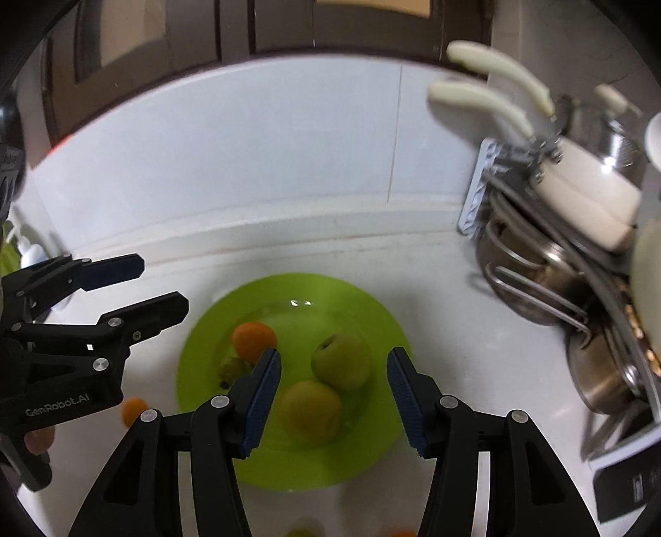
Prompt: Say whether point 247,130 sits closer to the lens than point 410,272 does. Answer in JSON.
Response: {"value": true}

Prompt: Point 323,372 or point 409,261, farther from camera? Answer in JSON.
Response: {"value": "point 409,261"}

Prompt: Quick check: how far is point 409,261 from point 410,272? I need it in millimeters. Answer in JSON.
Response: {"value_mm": 21}

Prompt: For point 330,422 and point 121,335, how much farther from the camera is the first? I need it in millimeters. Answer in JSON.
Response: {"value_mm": 78}

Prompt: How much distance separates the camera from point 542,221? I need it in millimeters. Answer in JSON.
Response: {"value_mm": 199}

